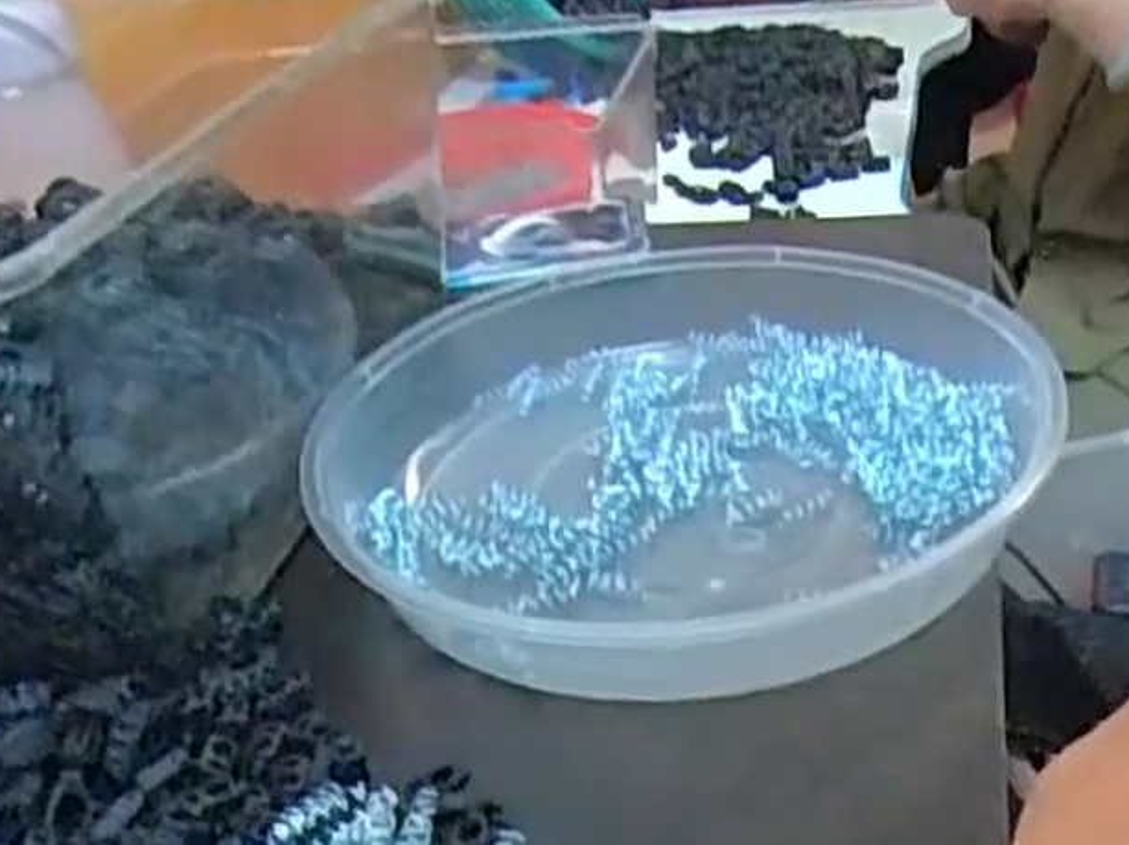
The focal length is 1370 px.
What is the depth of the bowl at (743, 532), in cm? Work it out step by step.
Edge pixels: (302, 451), (1061, 451)
True size: about 25.3 cm
Size in pixels = 1061 - 302 = 759 px
Distance from the camera = focal length * true size / size in pixels = 1370 * 25.3 / 759 = 45.7 cm
